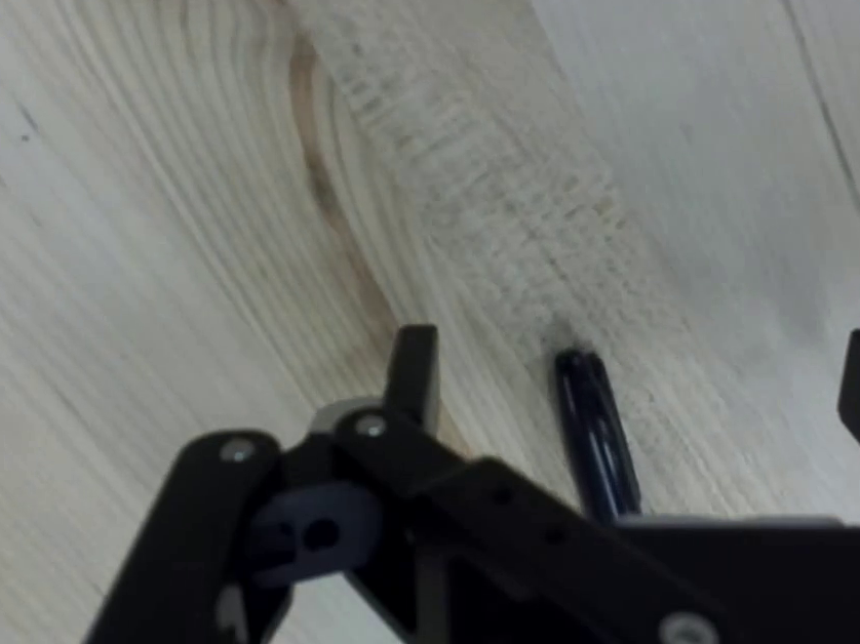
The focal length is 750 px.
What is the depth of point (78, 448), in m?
0.17
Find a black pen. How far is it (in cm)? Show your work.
Pixel: (586, 401)
Edge pixels: (565, 443), (622, 428)
Span in the image = √((622 - 565)² + (443 - 428)²) = 59 px
True span ≈ 1.3 cm
Depth = focal length · true span / span in the image = 750 · 1.3 / 59 = 16.5 cm
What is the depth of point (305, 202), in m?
0.16
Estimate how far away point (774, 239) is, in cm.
16.9
